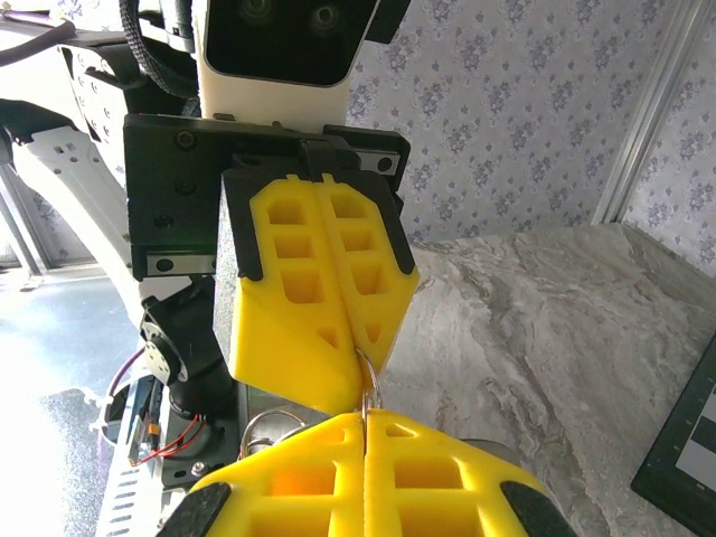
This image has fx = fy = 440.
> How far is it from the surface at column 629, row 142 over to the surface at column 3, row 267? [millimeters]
about 1067 mm
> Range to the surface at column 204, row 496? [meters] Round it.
about 0.06 m
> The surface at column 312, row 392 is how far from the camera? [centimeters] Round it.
about 11 cm
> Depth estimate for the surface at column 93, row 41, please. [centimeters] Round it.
about 25 cm
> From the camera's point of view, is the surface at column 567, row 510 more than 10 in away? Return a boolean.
true
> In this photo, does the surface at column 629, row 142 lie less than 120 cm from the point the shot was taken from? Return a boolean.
true
